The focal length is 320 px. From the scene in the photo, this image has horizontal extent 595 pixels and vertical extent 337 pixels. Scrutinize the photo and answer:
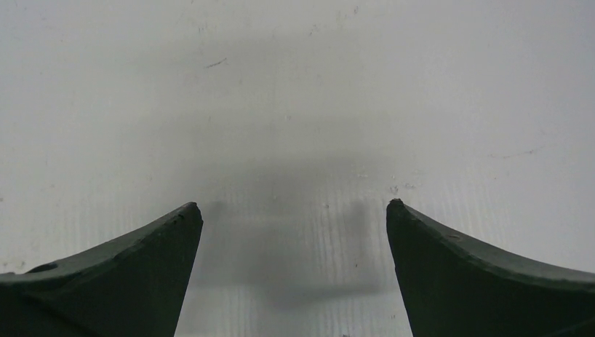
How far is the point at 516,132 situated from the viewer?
187 millimetres

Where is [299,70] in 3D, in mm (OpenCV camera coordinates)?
(1, -60, 192)

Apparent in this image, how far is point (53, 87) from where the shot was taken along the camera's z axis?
0.616 feet

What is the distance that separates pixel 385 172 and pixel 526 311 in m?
0.13

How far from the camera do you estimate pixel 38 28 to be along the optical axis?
7.64 inches

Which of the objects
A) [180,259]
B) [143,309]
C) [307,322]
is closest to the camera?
[143,309]

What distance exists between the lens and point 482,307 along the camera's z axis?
7.3 centimetres

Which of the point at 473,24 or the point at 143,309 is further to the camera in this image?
the point at 473,24

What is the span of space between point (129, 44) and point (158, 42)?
0.02 metres

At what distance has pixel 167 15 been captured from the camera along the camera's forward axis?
0.645 feet

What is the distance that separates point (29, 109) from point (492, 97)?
0.916 feet

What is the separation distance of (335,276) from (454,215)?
75mm

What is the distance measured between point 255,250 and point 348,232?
53 millimetres

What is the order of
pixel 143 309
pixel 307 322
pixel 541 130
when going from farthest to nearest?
1. pixel 541 130
2. pixel 307 322
3. pixel 143 309

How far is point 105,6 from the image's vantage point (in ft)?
0.65

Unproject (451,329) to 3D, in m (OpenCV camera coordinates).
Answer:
(0.043, 0.045, 0.087)

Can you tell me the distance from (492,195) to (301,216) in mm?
110

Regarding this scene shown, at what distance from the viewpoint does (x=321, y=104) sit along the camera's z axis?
18.8 cm

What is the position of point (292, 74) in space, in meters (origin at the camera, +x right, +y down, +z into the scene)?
(-0.003, -0.057, 0.191)

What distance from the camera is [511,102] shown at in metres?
0.19

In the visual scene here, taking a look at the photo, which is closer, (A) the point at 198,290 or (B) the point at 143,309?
(B) the point at 143,309

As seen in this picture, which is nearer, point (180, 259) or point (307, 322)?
point (180, 259)

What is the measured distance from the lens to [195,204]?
138 millimetres
